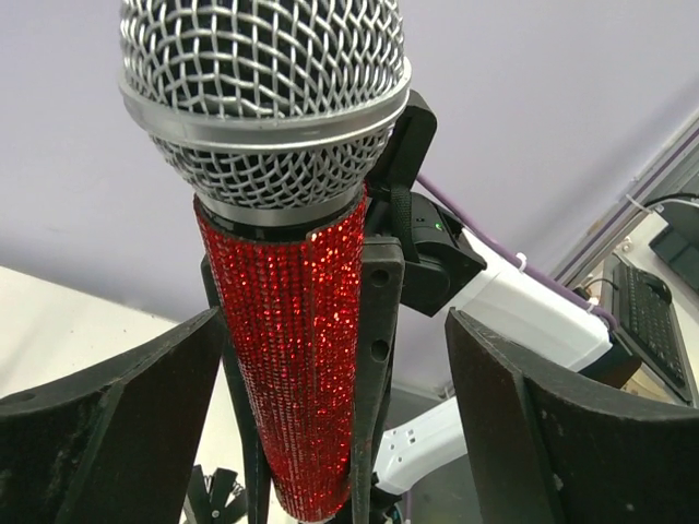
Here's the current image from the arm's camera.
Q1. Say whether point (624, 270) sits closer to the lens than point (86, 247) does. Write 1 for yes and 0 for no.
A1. 0

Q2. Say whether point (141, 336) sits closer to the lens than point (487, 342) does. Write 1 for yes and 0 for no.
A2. 0

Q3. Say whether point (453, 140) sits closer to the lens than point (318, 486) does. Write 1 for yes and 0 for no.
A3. 0

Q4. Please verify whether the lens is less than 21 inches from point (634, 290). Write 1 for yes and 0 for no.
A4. 0

